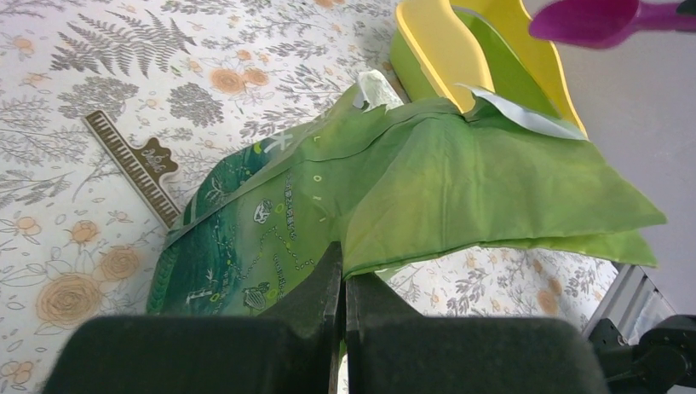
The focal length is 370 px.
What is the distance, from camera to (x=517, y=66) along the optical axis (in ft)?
2.221

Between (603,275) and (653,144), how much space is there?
0.240 meters

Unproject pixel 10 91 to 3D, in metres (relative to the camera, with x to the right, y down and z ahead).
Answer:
(-0.302, -0.094, 0.329)

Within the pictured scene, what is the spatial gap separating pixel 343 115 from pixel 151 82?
1.054 feet

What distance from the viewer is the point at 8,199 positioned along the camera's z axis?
28.8 cm

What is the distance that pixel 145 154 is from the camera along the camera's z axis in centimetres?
34.4

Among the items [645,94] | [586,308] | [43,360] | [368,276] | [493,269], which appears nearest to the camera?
[368,276]

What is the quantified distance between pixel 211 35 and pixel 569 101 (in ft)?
1.878

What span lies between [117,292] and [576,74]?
0.777m

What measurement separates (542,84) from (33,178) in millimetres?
722

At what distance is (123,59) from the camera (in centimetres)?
39.8

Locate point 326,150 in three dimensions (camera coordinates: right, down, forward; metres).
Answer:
(-0.010, -0.021, 0.170)

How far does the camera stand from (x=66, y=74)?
14.20 inches

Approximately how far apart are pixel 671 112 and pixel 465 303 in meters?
0.490

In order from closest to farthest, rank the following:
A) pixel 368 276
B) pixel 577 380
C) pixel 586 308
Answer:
1. pixel 577 380
2. pixel 368 276
3. pixel 586 308

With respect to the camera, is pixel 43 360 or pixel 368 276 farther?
pixel 43 360

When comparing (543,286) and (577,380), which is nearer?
(577,380)

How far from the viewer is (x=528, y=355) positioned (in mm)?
31

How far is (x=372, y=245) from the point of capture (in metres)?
0.105

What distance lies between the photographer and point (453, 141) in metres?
0.127

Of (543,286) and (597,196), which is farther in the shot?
(543,286)

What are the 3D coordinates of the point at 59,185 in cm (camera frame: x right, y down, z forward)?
(-24.5, -1.0, 31.0)

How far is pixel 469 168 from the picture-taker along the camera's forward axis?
0.118 meters
